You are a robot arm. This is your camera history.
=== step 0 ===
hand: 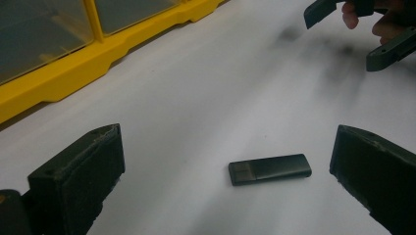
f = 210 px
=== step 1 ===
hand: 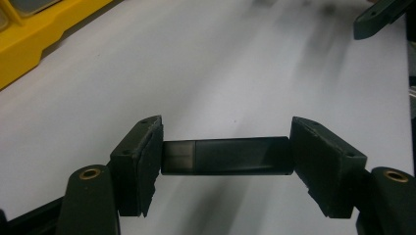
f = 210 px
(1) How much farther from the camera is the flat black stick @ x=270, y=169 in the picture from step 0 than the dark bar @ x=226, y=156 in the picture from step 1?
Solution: 7.0 centimetres
